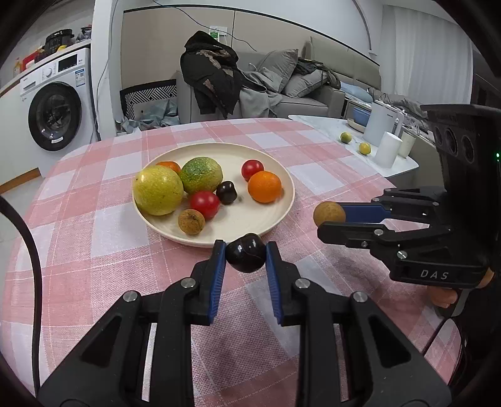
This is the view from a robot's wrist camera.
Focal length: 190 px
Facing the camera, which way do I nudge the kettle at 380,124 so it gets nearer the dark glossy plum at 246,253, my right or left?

right

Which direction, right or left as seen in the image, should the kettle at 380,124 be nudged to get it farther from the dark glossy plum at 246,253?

right

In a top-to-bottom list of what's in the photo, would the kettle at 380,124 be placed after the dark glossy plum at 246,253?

no

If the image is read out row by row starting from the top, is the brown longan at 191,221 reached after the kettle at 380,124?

yes

